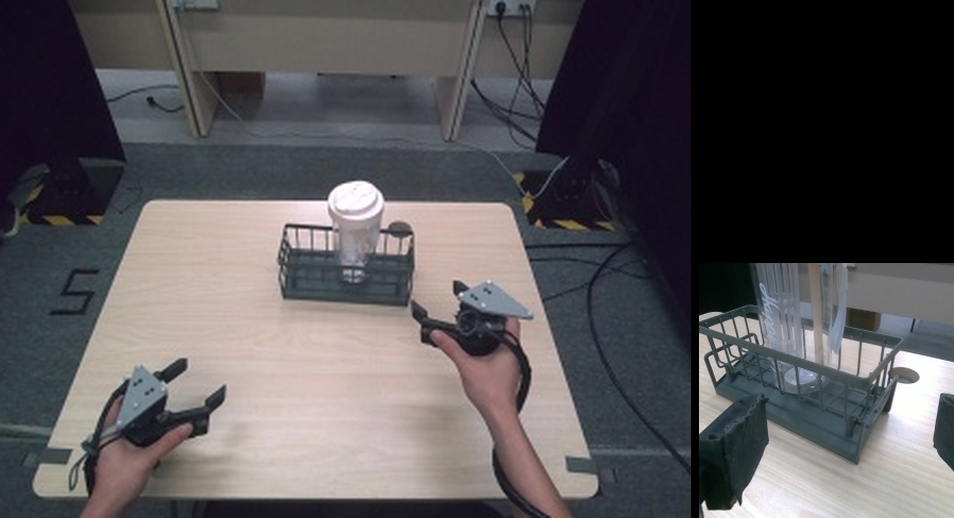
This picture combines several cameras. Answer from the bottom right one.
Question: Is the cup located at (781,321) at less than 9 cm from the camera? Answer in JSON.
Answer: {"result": false}

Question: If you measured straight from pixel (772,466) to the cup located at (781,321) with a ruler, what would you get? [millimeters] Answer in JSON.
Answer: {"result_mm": 146}

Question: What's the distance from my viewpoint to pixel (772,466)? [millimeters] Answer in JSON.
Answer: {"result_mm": 239}

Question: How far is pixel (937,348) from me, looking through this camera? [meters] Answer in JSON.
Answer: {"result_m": 1.827}

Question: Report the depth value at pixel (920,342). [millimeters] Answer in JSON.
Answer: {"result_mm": 1920}

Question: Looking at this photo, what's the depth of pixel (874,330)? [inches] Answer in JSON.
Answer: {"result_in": 80.6}

